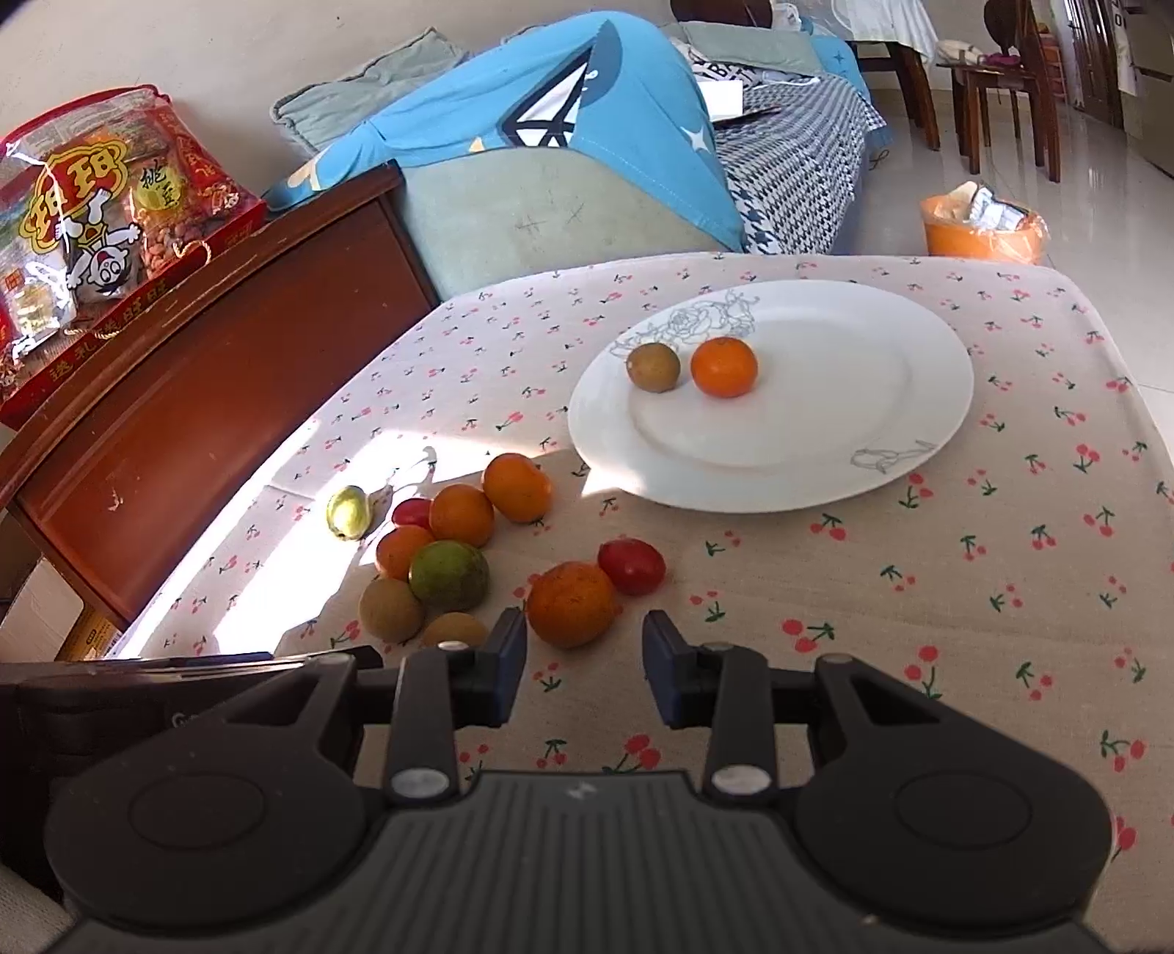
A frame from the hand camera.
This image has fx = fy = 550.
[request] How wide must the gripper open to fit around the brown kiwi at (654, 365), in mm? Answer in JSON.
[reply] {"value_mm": 29}
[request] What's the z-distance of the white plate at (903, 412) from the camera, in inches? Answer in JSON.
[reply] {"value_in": 8.1}
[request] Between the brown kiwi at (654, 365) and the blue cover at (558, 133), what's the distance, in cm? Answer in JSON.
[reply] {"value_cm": 25.2}
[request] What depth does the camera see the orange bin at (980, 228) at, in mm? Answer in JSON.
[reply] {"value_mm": 502}
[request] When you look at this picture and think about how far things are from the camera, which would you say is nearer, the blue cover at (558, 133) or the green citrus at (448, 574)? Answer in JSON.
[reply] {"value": "green citrus"}
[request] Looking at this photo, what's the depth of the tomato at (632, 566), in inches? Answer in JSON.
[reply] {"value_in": 7.7}
